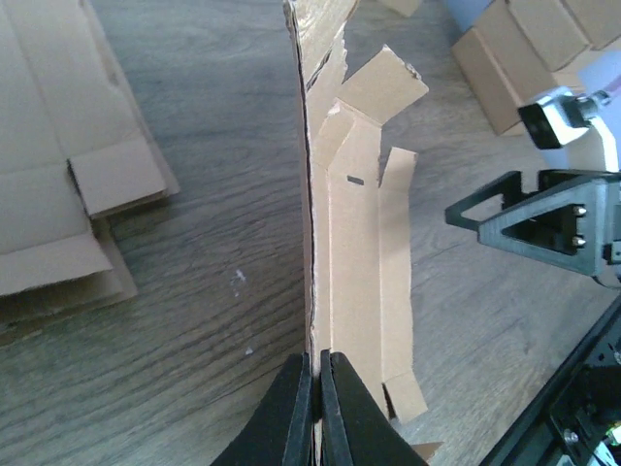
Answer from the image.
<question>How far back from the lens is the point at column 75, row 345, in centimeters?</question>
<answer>Depth: 25.3 cm.</answer>
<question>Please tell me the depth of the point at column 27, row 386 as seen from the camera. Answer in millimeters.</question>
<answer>233 mm, roughly.</answer>
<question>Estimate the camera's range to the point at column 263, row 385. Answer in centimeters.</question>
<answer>Depth: 30.0 cm.</answer>
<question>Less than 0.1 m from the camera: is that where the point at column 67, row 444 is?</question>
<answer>no</answer>
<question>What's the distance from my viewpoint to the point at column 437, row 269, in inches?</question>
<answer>Maybe 17.4 in.</answer>
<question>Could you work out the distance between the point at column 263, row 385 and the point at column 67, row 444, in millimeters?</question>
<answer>They're about 131 mm apart.</answer>
